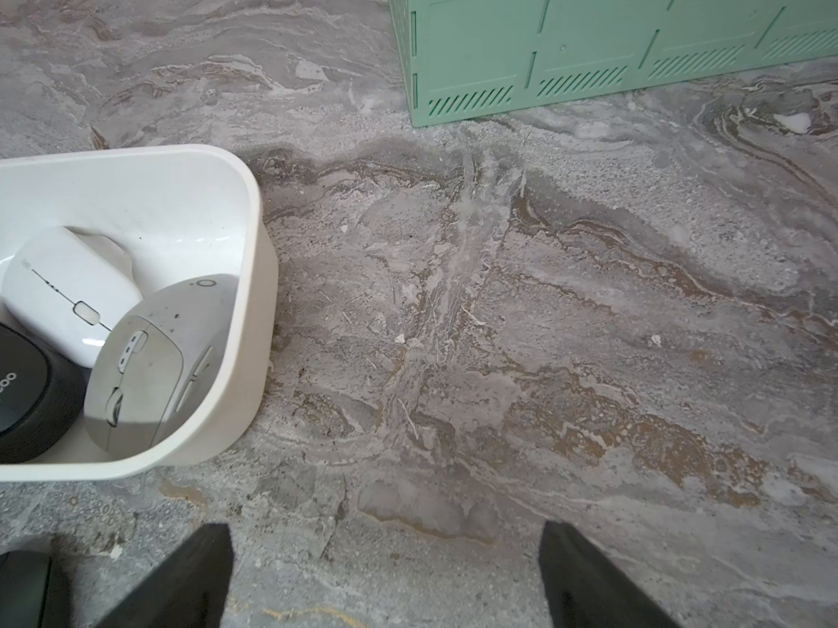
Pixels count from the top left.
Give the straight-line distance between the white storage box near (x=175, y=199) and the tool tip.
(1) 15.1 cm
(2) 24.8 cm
2
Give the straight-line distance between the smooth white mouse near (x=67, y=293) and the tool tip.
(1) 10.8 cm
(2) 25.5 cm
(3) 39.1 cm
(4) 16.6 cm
2
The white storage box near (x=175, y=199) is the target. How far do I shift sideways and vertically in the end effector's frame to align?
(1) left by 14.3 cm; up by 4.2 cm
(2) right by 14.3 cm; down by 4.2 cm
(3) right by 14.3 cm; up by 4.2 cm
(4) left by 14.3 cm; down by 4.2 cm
1
